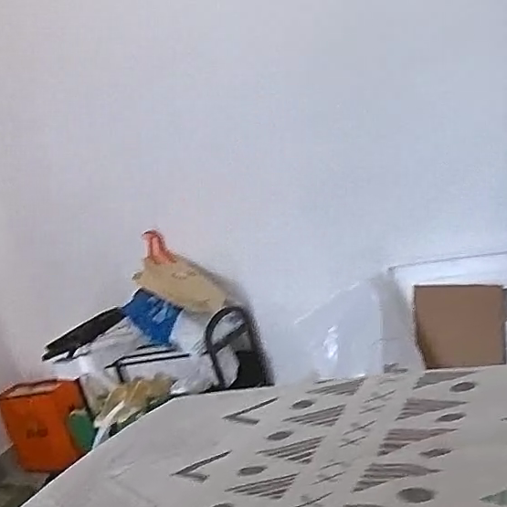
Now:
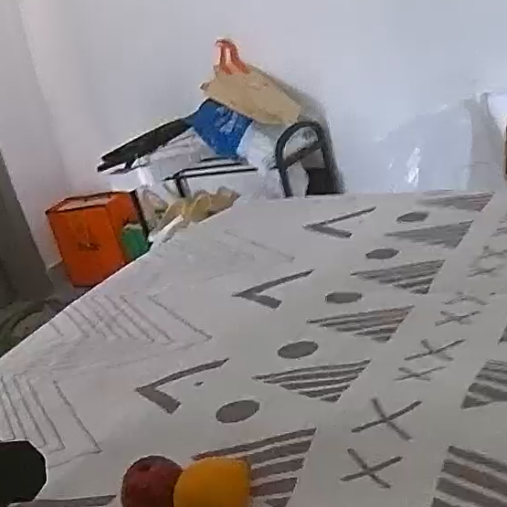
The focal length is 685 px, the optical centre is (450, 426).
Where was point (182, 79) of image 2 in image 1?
[114, 270]
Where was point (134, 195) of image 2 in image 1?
[78, 382]
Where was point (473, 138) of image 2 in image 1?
[383, 313]
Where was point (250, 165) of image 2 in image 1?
[183, 351]
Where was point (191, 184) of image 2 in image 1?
[130, 370]
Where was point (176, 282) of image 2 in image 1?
[133, 463]
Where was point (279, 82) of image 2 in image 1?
[205, 270]
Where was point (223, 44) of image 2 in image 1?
[150, 235]
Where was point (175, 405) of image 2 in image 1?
out of view
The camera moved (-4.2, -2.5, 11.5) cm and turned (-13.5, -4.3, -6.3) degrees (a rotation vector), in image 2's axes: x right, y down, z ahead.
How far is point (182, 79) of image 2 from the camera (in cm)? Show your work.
In image 1: (114, 270)
Lens distortion: too large to triangulate
Depth by eye: about 174.5 cm
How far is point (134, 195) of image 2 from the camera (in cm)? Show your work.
In image 1: (78, 382)
Lens distortion: too large to triangulate
Depth by eye: about 186.9 cm
